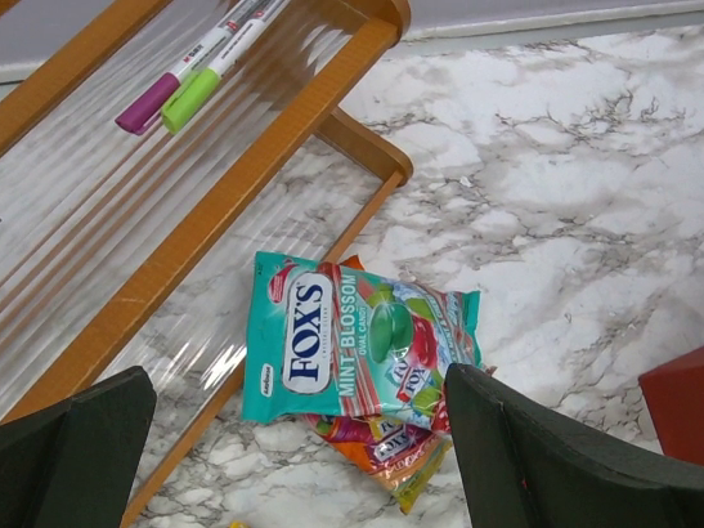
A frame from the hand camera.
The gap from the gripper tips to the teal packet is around 20.0 cm.
